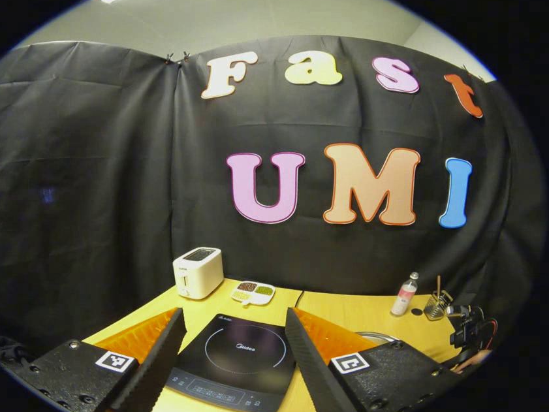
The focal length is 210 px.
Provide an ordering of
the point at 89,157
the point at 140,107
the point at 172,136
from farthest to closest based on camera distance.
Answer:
the point at 172,136
the point at 140,107
the point at 89,157

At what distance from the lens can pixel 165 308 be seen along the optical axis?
0.541 metres

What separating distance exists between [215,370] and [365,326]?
1.614 ft

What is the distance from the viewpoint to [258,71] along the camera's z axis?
2.425 feet

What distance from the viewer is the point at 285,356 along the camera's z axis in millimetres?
368

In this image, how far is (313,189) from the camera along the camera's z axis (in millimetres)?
730

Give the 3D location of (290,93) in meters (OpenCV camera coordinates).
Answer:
(0.082, -0.503, 0.713)

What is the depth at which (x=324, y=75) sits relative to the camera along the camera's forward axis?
670 millimetres

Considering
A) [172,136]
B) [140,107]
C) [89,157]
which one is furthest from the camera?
[172,136]

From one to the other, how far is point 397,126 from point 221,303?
967mm

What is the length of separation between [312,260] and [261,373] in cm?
51.4

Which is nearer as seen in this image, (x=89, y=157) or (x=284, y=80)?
(x=89, y=157)

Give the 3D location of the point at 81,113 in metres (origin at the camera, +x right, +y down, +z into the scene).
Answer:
(-0.677, -0.423, 0.446)

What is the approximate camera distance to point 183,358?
1.007 ft

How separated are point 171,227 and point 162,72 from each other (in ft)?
3.112

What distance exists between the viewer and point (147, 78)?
2.293 feet

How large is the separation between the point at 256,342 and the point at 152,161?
2.830ft

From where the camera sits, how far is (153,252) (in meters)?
0.776

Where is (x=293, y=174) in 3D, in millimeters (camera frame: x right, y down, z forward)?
(70, -127, 740)

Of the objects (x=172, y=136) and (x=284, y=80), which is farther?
(x=172, y=136)

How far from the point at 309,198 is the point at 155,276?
76.7 centimetres

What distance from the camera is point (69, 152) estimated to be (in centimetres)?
43.2

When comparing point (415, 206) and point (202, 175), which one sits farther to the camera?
point (202, 175)
